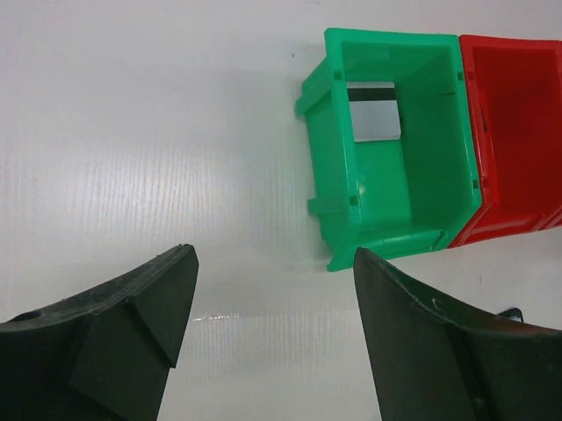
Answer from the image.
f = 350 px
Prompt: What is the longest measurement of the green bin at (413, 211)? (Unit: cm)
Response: 18.2 centimeters

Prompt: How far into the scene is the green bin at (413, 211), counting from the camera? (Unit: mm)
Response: 334 millimeters

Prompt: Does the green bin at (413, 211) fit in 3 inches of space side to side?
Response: no

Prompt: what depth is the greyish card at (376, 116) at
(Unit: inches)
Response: 12.9 inches

